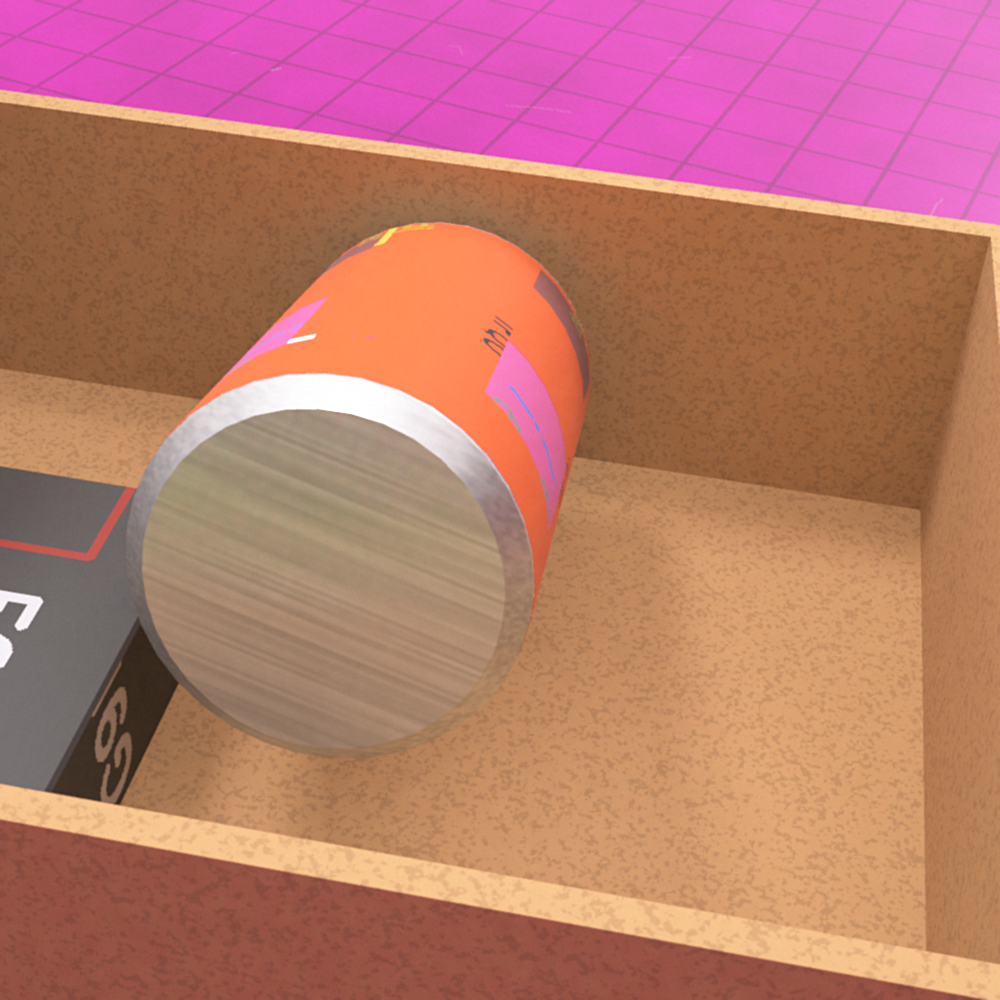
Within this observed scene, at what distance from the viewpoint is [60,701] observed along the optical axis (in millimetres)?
298

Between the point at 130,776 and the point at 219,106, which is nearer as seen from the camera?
the point at 130,776

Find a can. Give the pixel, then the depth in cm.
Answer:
(368, 498), 26.8 cm

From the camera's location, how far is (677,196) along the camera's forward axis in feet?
1.212

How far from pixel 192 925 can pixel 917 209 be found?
0.372 metres

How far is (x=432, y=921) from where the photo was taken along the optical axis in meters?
0.221

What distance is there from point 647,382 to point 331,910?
0.200m

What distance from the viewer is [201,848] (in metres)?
0.222

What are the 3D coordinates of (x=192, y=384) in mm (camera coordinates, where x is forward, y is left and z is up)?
(423, 74, 28)

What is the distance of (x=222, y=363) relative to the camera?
1.369 feet

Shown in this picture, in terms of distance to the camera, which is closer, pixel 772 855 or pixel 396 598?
pixel 396 598

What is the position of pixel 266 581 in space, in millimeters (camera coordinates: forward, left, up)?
(275, 37, -13)

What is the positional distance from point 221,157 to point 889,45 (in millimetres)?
328

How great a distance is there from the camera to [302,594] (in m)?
0.275

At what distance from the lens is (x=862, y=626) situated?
37.3 cm

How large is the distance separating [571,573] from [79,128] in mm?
146

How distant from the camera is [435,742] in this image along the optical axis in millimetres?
339

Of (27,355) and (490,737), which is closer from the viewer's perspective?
(490,737)
